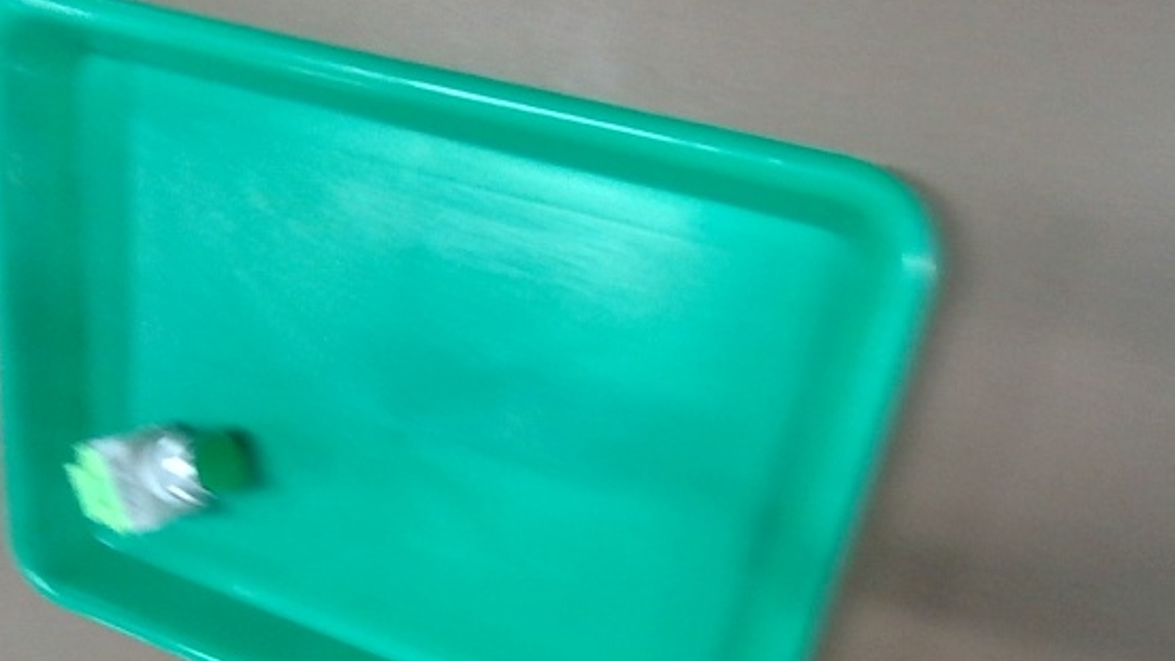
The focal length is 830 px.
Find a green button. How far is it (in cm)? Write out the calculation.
Position in the image: (150, 478)
Opposite edges: (75, 494), (255, 459)
Span in the image = sqrt((255 - 75)^2 + (494 - 459)^2) = 183 px
Physical span: about 7.2 cm
Depth = focal length * physical span / span in the image = 830 * 7.2 / 183 = 32.7 cm
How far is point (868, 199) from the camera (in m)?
0.22
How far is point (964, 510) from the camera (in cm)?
26.7
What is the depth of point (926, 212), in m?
0.24
